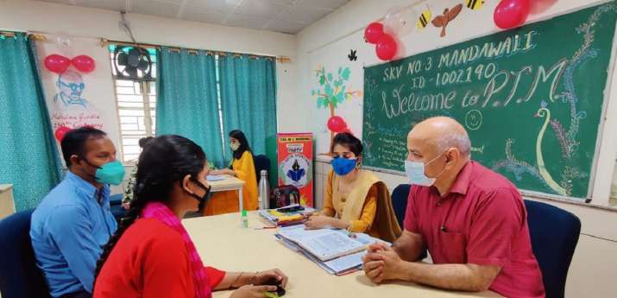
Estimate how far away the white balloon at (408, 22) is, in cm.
272.3
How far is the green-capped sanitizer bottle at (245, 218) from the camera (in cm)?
172.8
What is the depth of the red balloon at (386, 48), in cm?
285.7
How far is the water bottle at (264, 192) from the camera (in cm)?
238.9
